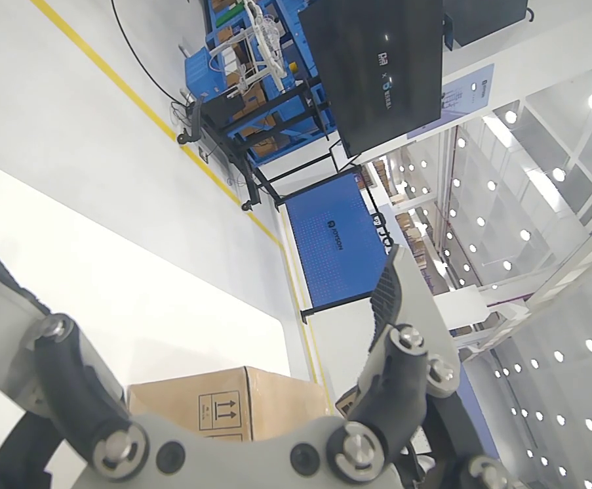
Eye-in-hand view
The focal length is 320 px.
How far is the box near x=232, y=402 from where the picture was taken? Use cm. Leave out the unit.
29.1
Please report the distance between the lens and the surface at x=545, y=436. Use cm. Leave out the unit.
580.2
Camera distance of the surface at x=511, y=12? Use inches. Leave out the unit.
116.7
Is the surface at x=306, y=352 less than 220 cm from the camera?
No.
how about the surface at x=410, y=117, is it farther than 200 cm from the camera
Yes.
